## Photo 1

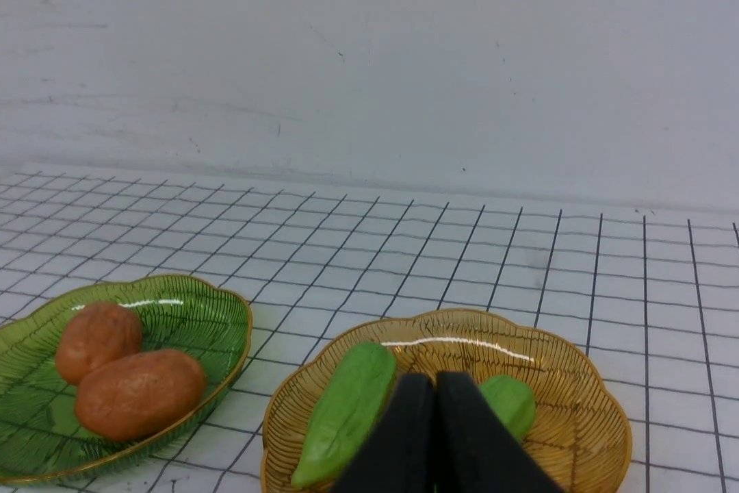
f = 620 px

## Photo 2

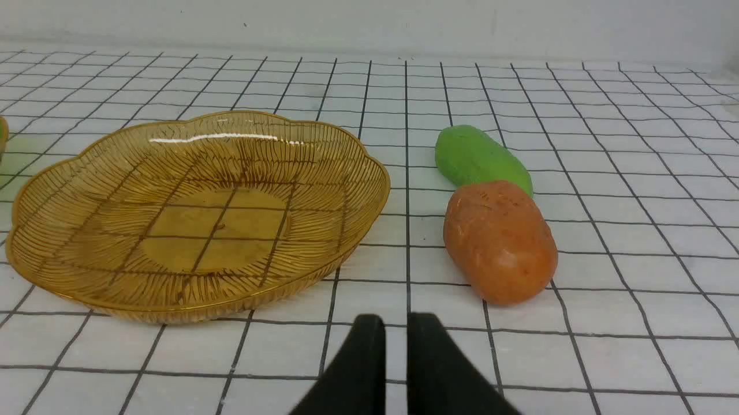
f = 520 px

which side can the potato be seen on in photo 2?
right
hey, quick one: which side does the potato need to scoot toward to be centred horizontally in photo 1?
right
